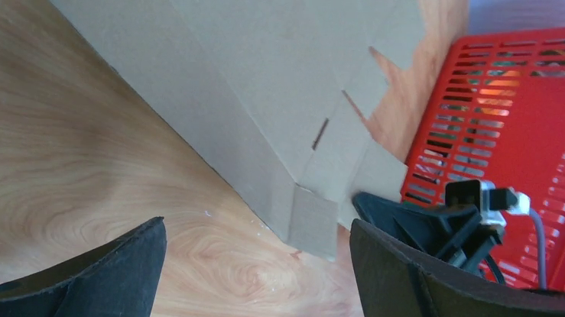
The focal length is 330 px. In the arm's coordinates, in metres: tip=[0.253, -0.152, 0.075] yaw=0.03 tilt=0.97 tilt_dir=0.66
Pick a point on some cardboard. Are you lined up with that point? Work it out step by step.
Cardboard: at (241, 68)
Spot straight below the gripper: (168, 188)
Offset right in the picture ~ 0.052 m
Offset up in the picture ~ 0.064 m
Picture right, in the arm's axes = (cos(yaw), sin(yaw)) = (cos(0.03), sin(0.03)) = (1.000, 0.030)
Picture up, in the arm's axes = (-sin(yaw), cos(yaw)) = (-0.030, 1.000)
Move = offset right * picture right + offset up * picture up = 0.052 * (1.000, 0.030) + 0.064 * (-0.030, 1.000) = (0.050, 0.066) m
Goal = tip + move = (0.253, -0.152) + (0.050, 0.066) = (0.303, -0.086) m
Distance to move = sqrt(0.050**2 + 0.066**2) = 0.083 m
Lined up (within 0.02 m)? 0.083 >= 0.02, so no
